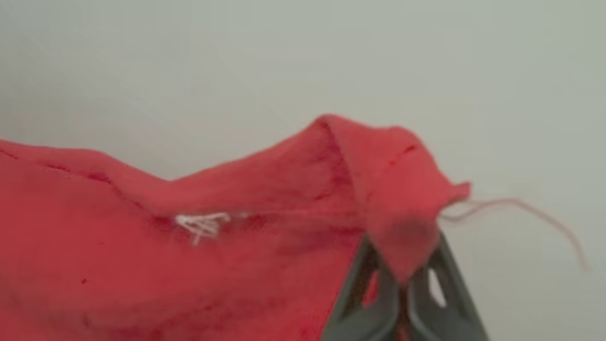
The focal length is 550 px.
- Can you tell if the surface at [9, 316] is closer to the camera than the surface at [497, 19]?
- yes
- How far into the scene is the surface at [31, 51], counting from the camera? No need to be exact.
- 345 mm
- Depth estimate for the surface at [179, 34], please. No need to be exact.
- 299 mm
